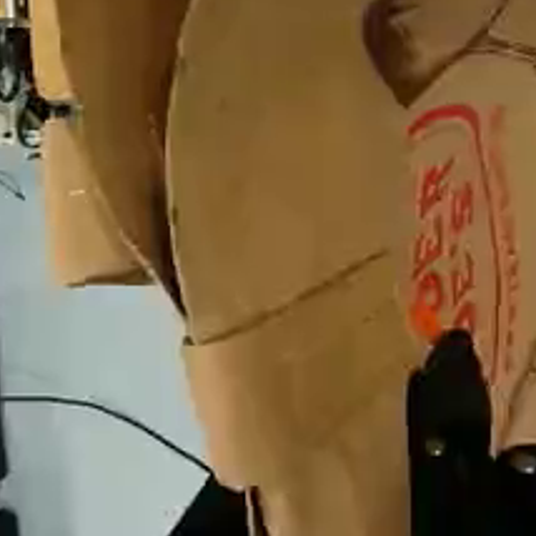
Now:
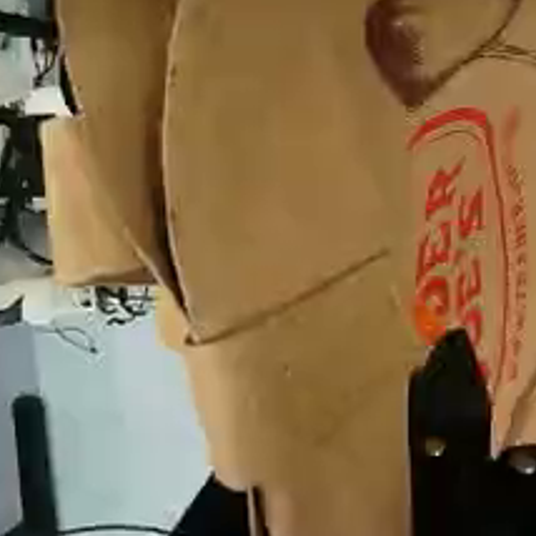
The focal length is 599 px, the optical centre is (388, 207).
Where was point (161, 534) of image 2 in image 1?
[98, 411]
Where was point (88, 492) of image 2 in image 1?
[30, 370]
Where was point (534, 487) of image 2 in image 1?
on the gripper
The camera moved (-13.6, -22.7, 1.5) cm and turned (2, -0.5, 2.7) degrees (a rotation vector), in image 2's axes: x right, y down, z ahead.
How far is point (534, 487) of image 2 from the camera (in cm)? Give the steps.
In image 1: it moves with the camera, so can't triangulate
Depth ≈ 11.8 cm
